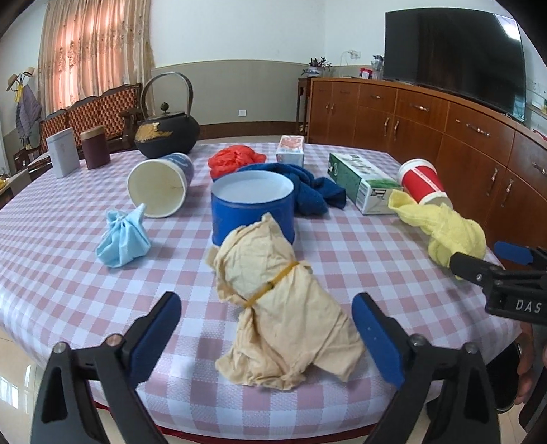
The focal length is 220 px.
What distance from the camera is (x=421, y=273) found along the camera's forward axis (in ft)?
0.541

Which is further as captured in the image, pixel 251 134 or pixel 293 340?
pixel 251 134

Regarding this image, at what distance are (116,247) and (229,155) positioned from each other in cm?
18.0

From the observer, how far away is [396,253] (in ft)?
0.616

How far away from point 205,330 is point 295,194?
0.152 metres

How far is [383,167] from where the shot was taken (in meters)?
0.410

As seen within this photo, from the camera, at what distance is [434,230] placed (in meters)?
0.162

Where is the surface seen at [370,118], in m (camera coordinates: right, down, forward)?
(0.654, -0.702, 1.262)

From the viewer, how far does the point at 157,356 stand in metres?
0.072

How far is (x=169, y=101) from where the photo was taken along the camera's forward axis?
6.592 ft

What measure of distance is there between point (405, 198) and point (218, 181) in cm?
20.0

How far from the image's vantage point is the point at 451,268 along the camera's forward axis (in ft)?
0.449

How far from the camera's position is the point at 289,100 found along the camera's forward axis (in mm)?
2372

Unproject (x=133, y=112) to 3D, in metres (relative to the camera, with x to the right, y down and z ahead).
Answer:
(-1.289, -1.049, 1.555)

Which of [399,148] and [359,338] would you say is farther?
[399,148]

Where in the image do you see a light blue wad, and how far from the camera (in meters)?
(122, 236), 0.158 meters

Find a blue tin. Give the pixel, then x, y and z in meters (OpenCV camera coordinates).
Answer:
(253, 207), at (-0.014, -0.010, 0.155)

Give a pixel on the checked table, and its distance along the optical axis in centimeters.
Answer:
(360,254), 18.6 centimeters

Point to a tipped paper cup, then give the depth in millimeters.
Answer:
(161, 182), 212 millimeters

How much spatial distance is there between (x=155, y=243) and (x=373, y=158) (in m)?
0.470

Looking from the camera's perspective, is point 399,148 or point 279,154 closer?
point 279,154
